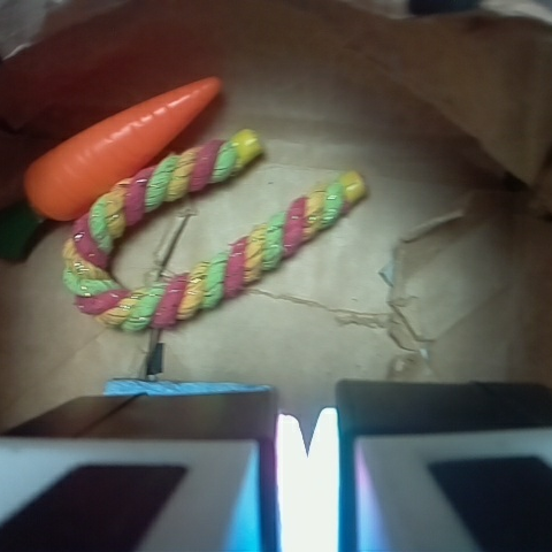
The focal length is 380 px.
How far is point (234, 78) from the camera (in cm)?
16.0
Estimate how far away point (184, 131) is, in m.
0.169
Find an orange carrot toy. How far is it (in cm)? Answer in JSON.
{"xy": [82, 167], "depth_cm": 15.4}
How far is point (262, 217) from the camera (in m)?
0.175
